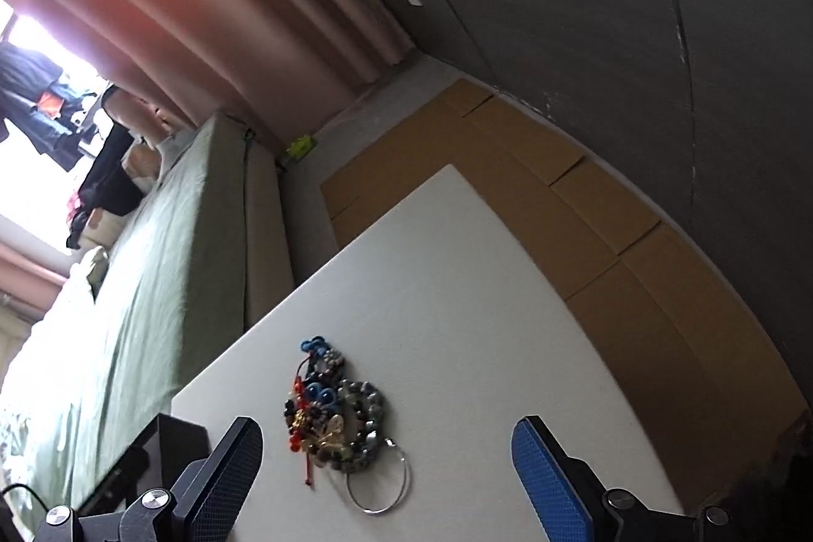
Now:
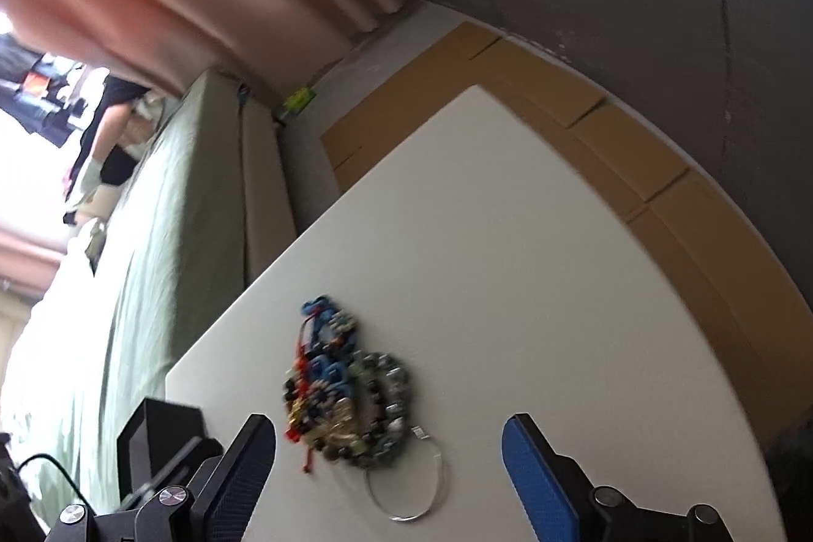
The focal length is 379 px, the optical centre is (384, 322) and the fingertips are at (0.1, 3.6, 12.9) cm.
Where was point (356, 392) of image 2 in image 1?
[343, 411]
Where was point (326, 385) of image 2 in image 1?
[320, 405]
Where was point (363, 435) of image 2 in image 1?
[349, 443]
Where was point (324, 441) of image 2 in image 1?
[318, 447]
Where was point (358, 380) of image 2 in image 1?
[345, 401]
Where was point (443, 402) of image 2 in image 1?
[410, 420]
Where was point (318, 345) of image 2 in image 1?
[314, 374]
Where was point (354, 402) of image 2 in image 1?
[343, 418]
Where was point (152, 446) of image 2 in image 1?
[164, 459]
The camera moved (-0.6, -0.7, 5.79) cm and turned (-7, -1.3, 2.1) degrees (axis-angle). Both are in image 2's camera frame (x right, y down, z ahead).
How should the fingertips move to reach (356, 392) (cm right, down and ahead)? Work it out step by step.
Same point in image 1: (343, 411)
Lens distortion: too large to triangulate
Depth ≈ 20.3 cm
Right of the camera = (x − centre x) × depth ÷ focal length = (356 − 384) × 20.3 ÷ 379 = -1.5 cm
Down from the camera = (y − centre y) × depth ÷ focal length = (392 − 322) × 20.3 ÷ 379 = 3.7 cm
From the fingertips = (right, down, depth) − fingertips = (-1.5, 3.7, 20.3) − (0.1, 3.6, 12.9) = (-1.6, 0.1, 7.4) cm
Would closing now pinch that exact spot? no
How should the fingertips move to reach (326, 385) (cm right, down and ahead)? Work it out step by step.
Same point in image 1: (320, 405)
Lens distortion: too large to triangulate
Depth ≈ 20.3 cm
Right of the camera = (x − centre x) × depth ÷ focal length = (326 − 384) × 20.3 ÷ 379 = -3.1 cm
Down from the camera = (y − centre y) × depth ÷ focal length = (385 − 322) × 20.3 ÷ 379 = 3.4 cm
From the fingertips = (right, down, depth) − fingertips = (-3.1, 3.4, 20.3) − (0.1, 3.6, 12.9) = (-3.2, -0.2, 7.4) cm
Would closing now pinch that exact spot? no
